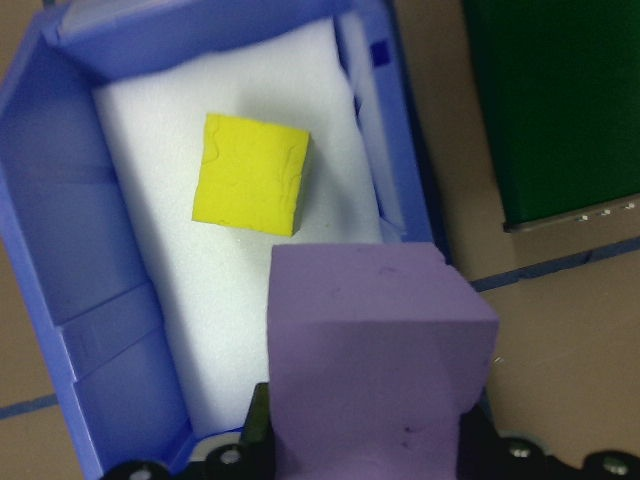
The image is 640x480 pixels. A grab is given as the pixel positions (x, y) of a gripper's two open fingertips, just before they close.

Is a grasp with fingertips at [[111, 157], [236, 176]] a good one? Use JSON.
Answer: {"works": false, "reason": "finger_hits_object"}

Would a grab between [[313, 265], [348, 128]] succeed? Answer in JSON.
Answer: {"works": false, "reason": "slips"}

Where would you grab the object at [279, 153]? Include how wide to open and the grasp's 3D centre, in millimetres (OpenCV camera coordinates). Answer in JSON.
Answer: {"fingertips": [[196, 165], [322, 188]], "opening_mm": 80, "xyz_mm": [-40, -40, 288]}

